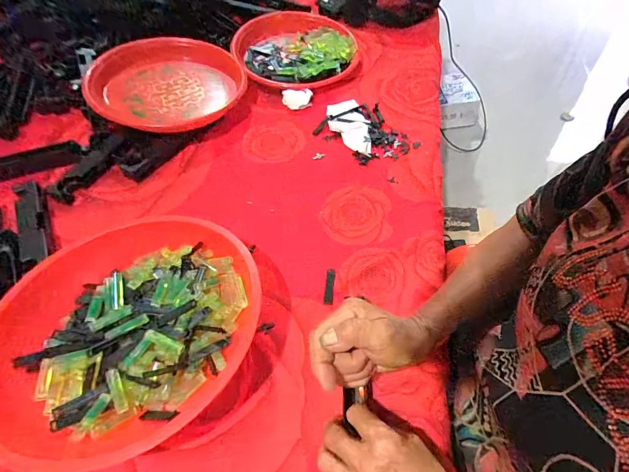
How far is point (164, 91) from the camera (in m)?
0.62
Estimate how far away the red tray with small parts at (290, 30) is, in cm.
74.2
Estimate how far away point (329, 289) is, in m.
0.44
